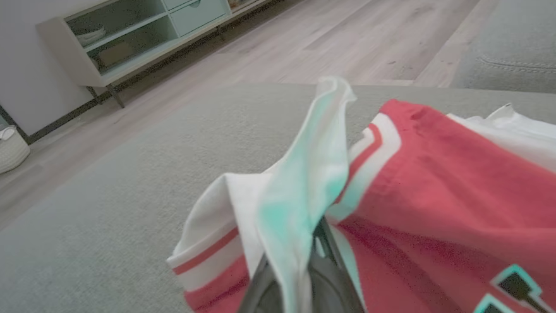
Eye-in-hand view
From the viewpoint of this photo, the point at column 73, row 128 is 186 cm away.
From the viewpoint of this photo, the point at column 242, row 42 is 221 cm away.
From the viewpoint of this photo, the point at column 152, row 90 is 196 cm away.
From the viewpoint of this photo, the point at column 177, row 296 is 18 cm away.
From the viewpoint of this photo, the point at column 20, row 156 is 169 cm away.
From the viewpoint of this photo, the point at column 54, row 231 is 30 cm away.
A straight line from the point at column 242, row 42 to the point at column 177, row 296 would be 221 cm long.
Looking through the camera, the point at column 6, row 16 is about 170 cm away.
